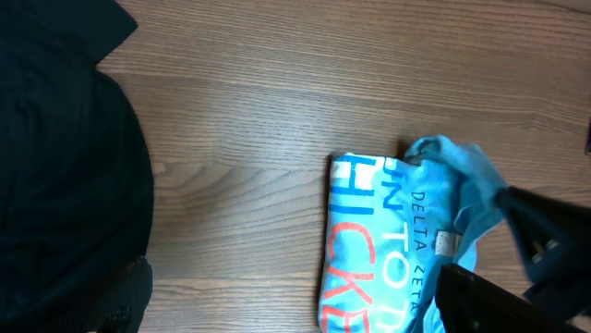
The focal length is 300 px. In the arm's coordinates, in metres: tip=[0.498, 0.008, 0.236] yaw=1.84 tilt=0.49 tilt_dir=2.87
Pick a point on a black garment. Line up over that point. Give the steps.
Black garment: pixel (77, 180)
Going straight down, the gripper lands at: (236, 188)
Error right in the image ≈ -0.150 m
Error up in the image ≈ 0.010 m
Image right, in the arm's axes = (cos(yaw), sin(yaw)) = (cos(1.84), sin(1.84)) = (-0.266, 0.964)
Image up, in the arm's axes = (-sin(yaw), cos(yaw)) = (-0.964, -0.266)
Move = error right × image right + error up × image up = -0.150 × (-0.266, 0.964) + 0.010 × (-0.964, -0.266) = (0.030, -0.147) m
Goal = tip + move = (0.498, 0.008) + (0.030, -0.147) = (0.528, -0.139) m
Distance to move = √(0.030² + (-0.147)²) = 0.150 m
Lined up before the move (within 0.02 m)? 0.150 ≥ 0.02, so no
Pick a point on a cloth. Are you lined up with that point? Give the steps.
Cloth: pixel (413, 211)
Going straight down, the gripper lands at: (236, 188)
Error right in the image ≈ 0.195 m
Error up in the image ≈ -0.025 m
Image right, in the arm's axes = (cos(yaw), sin(yaw)) = (cos(1.84), sin(1.84)) = (-0.266, 0.964)
Image up, in the arm's axes = (-sin(yaw), cos(yaw)) = (-0.964, -0.266)
Move = error right × image right + error up × image up = 0.195 × (-0.266, 0.964) + (-0.025) × (-0.964, -0.266) = (-0.028, 0.195) m
Goal = tip + move = (0.498, 0.008) + (-0.028, 0.195) = (0.470, 0.203) m
Distance to move = √((-0.028)² + 0.195²) = 0.197 m
Lined up (within 0.02 m)? 0.197 ≥ 0.02, so no
